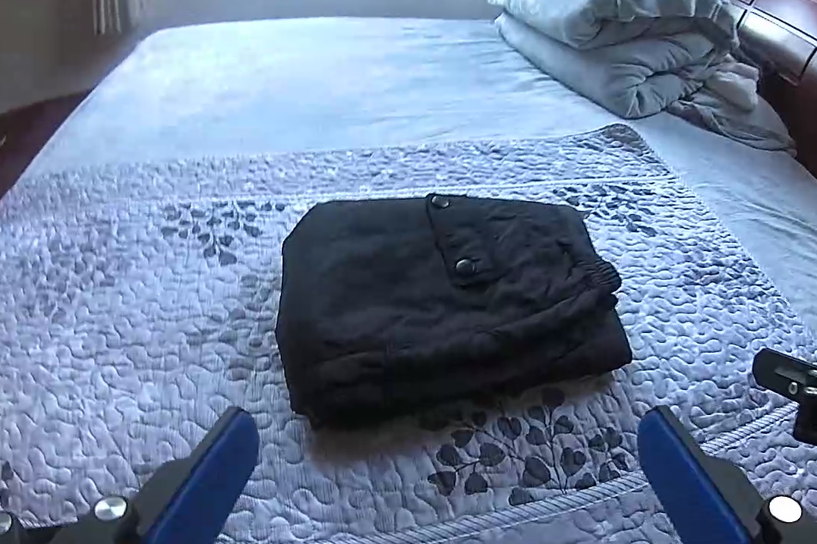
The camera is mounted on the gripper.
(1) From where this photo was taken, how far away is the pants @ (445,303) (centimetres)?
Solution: 45.2cm
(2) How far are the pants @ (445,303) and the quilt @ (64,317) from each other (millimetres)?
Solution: 511mm
